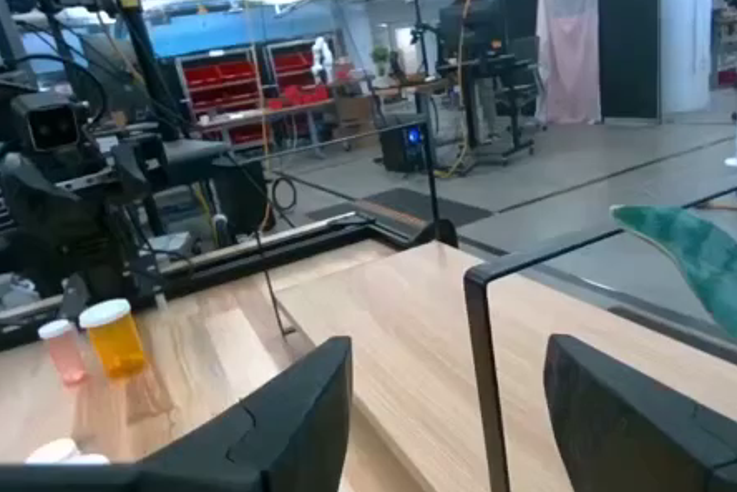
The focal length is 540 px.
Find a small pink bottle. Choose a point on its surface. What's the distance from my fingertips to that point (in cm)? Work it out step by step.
Where the fingertips would meet: pixel (452, 357), depth ≈ 10.9 cm
Small pink bottle: pixel (57, 331), depth ≈ 48.4 cm
Forward = object depth - fingertip depth = 48.4 - 10.9 = 37.5 cm
Right of the fingertips ≈ -32.5 cm
Down from the fingertips ≈ 4.1 cm
Total distance = sqrt(forward^2 + right^2 + down^2) = sqrt(37.5^2 + (-32.5)^2 + 4.1^2) = 49.8 cm
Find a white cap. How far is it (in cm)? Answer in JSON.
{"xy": [108, 311], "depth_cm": 47.7}
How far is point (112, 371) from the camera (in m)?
0.484
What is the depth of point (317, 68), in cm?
303.5
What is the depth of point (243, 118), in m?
2.674
